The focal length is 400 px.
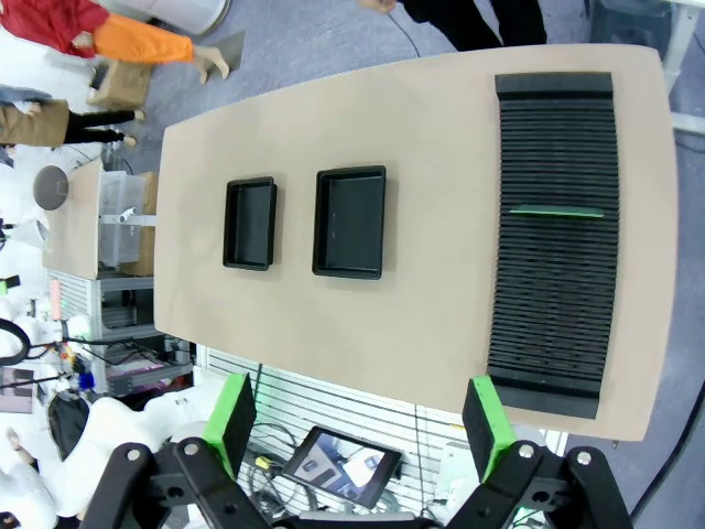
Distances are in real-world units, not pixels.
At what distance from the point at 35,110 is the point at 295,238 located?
2.576 metres

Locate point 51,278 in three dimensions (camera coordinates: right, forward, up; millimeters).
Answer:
(-1974, 2061, -18)

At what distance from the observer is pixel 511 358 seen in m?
0.539

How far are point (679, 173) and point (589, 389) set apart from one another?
43.52 inches

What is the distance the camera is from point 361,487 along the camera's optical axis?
75.4 centimetres

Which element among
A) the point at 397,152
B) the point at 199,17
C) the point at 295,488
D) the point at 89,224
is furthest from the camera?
the point at 199,17

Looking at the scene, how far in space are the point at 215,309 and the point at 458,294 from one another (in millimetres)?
583

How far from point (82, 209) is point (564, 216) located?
2111 millimetres

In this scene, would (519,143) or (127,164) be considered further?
(127,164)

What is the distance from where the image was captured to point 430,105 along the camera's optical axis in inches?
24.08

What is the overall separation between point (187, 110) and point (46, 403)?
230.1cm

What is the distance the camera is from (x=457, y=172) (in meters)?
0.594

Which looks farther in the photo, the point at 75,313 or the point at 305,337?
the point at 75,313

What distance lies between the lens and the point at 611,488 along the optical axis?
77 millimetres

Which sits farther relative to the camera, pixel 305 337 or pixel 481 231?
pixel 305 337

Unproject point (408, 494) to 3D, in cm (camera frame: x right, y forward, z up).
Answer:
(13.1, 80.9, -50.5)

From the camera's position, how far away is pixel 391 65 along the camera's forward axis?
644mm

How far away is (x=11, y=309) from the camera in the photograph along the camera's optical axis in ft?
6.683

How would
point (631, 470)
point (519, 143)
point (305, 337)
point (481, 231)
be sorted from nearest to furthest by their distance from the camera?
point (519, 143) → point (481, 231) → point (305, 337) → point (631, 470)

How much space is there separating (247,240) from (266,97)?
1.065 feet

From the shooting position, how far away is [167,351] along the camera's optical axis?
2393mm

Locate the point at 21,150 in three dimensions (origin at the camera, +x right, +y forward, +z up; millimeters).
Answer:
(-2776, 2346, 1052)

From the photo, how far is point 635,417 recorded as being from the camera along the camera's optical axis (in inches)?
17.77
